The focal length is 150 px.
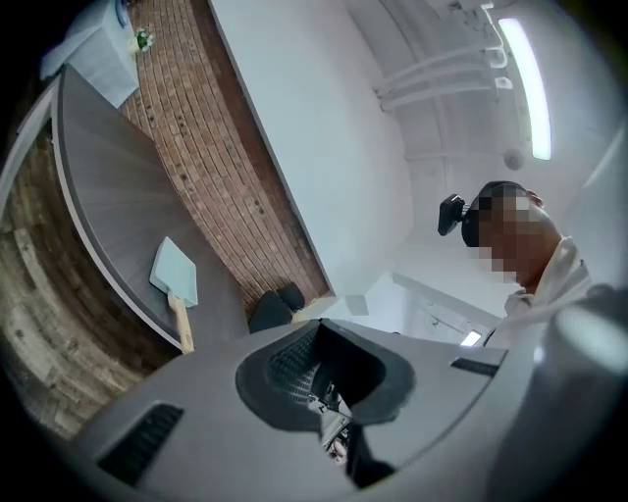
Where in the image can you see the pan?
(175, 275)

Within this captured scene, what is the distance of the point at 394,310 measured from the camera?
2368 mm

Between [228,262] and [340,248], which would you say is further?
[340,248]

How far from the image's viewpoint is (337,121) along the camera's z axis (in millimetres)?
973

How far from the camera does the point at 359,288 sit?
1472 mm

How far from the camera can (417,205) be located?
1.813 meters

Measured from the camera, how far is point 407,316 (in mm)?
3038

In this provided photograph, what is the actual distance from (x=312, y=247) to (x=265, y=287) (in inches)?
20.73

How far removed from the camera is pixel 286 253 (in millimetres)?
1219

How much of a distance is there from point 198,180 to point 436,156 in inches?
90.17

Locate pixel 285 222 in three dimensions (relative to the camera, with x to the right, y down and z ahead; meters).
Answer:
(-0.248, -0.210, 1.140)

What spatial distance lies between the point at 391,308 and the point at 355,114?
2.668 meters

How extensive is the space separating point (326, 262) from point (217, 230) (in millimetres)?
893

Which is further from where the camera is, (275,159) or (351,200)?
(351,200)

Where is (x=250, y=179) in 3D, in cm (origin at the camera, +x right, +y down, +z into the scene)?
(-45.3, -47.5, 91.8)

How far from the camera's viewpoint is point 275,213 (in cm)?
108.1

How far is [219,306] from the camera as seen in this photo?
549mm

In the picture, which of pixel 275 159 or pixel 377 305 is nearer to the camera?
pixel 275 159
